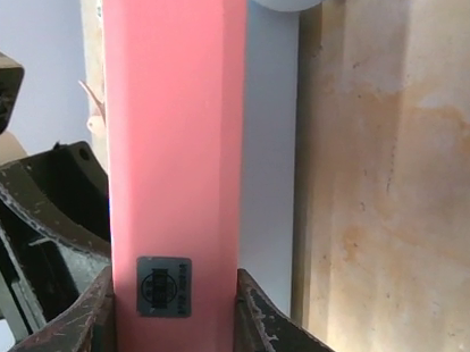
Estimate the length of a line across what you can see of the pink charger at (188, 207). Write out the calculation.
Real size ≈ 3.0 cm
Endpoints: (111, 207), (238, 207)
Size in the image = 238 - 111 = 127 px
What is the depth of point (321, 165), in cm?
18.8
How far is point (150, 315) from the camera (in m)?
0.105
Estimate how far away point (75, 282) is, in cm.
22.6
